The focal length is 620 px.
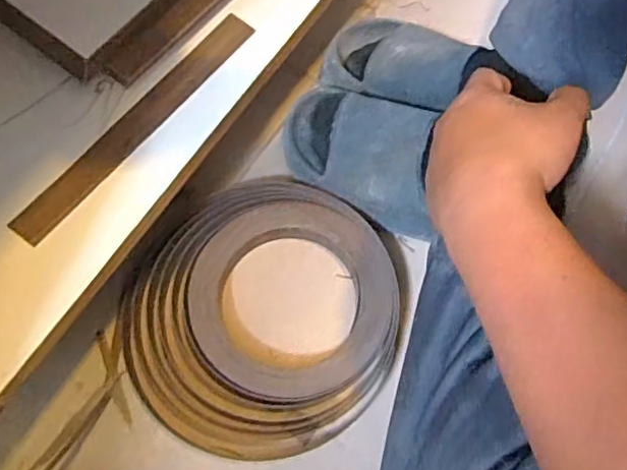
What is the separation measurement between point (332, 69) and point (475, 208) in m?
0.371

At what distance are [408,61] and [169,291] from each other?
0.318 metres

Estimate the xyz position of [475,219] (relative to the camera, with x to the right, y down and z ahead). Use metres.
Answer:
(0.080, -0.008, 0.301)

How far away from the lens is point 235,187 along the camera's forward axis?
2.014 feet

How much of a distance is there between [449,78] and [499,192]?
0.995 feet

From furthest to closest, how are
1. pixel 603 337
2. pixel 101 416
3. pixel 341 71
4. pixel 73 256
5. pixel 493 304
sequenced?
pixel 341 71, pixel 101 416, pixel 73 256, pixel 493 304, pixel 603 337

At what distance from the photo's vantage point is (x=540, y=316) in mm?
267

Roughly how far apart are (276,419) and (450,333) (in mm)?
202

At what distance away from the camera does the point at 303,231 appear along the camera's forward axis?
0.595 metres

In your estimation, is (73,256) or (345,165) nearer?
(73,256)

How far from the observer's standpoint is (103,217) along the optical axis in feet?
1.536

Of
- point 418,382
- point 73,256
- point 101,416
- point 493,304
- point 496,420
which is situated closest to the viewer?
point 493,304

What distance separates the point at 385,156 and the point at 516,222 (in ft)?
0.893

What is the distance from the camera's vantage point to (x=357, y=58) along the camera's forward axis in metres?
0.638

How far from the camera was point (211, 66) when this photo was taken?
1.686 feet

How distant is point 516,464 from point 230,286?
336mm

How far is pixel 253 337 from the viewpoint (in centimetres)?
56.4

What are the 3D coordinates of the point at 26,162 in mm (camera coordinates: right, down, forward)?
(-223, -57, 487)

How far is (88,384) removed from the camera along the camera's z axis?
1.837 feet

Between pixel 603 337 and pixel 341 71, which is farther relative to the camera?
pixel 341 71

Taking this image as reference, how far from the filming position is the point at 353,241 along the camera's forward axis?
1.898 ft

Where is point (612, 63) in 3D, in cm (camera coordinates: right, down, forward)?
(26.4, -15.2, 54.0)
